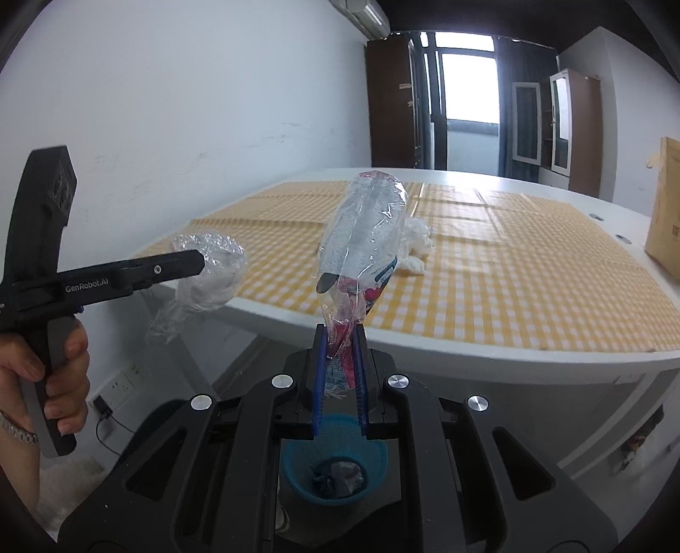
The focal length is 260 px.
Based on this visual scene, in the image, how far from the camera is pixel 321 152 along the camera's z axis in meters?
1.540

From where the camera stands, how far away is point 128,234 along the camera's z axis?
567mm

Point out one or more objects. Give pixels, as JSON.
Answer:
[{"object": "long clear plastic wrapper", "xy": [361, 238]}, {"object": "wall socket", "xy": [121, 380]}]

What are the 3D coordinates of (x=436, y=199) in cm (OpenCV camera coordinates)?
(27.2, -19.5, 66.9)

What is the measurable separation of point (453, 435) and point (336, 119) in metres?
1.943

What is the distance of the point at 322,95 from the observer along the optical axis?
4.667 ft

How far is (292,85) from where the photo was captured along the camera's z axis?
1.120 metres

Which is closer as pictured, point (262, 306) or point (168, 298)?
point (262, 306)

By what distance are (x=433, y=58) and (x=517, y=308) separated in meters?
3.716

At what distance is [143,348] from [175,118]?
0.740 metres

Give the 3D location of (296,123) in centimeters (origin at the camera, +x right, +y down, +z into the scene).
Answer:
(-22.3, -78.1, 123.1)

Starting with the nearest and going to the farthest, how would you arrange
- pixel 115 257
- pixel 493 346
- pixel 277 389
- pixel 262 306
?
1. pixel 277 389
2. pixel 493 346
3. pixel 262 306
4. pixel 115 257

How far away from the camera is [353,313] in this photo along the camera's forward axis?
0.117m

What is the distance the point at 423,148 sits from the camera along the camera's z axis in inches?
108.47

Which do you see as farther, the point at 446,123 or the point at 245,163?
the point at 446,123

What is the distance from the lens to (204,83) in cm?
66.5

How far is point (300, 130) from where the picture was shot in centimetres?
128.1

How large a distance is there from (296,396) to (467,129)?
3912 mm
